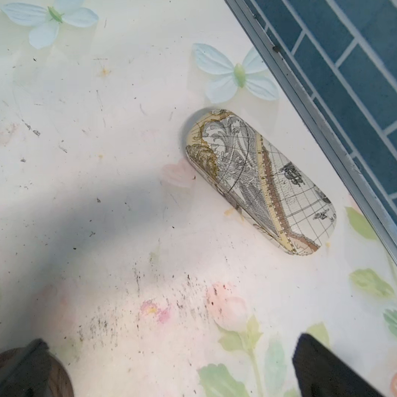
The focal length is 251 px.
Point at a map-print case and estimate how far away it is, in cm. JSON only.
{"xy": [261, 181], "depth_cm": 22.9}
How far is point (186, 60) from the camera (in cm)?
30.7
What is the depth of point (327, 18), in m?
0.287
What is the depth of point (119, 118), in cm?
28.2
